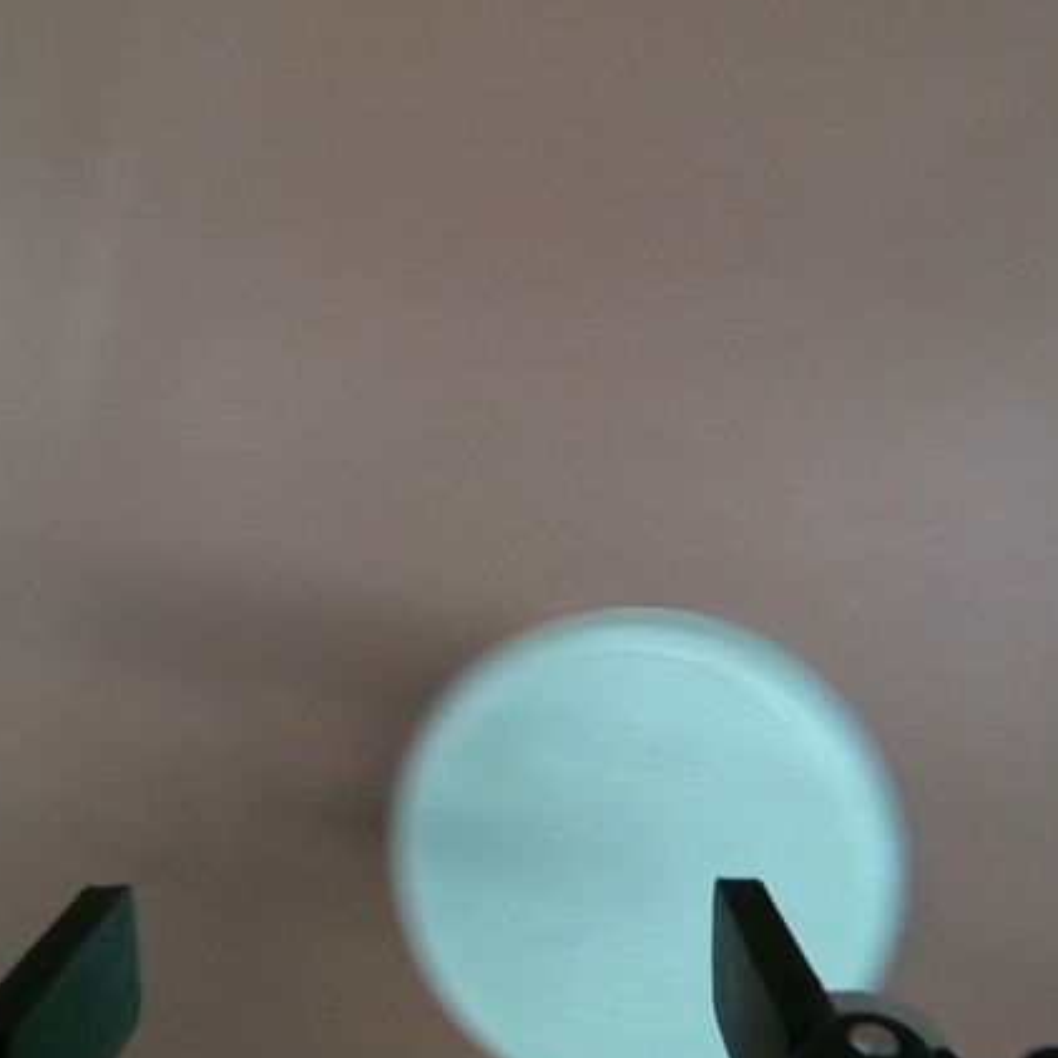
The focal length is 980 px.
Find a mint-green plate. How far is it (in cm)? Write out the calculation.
Location: (629, 757)
Edge pixels: (442, 1004), (839, 700)
Size in the image = √((839 - 442)² + (1004 - 700)²) = 500 px
True size ≈ 17.9 cm
Distance from the camera = focal length · true size / size in the image = 980 · 17.9 / 500 = 35.1 cm
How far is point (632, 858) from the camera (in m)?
0.335
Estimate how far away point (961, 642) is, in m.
0.338
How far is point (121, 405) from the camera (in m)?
0.406
